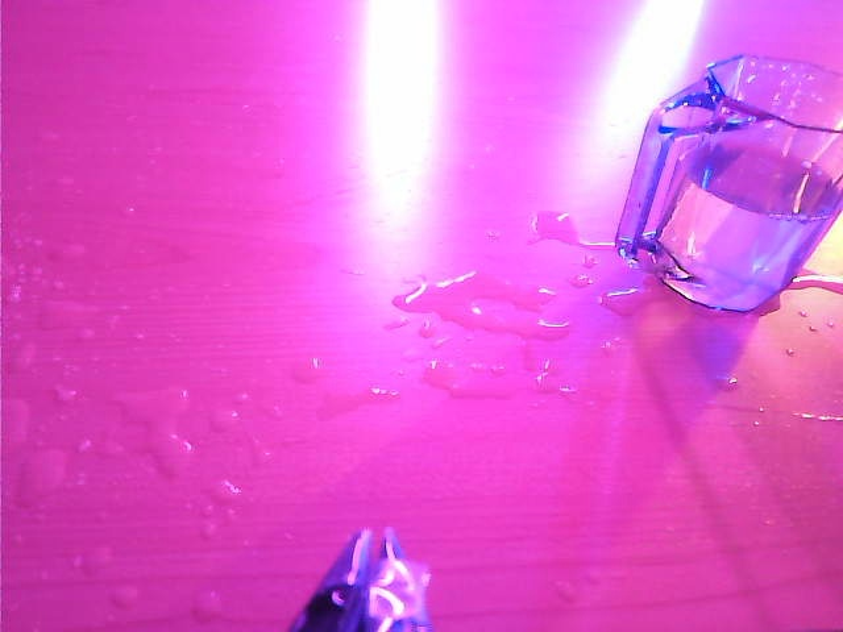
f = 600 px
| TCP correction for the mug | right: 14 centimeters, then up: 0 centimeters |
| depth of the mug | 26 centimeters |
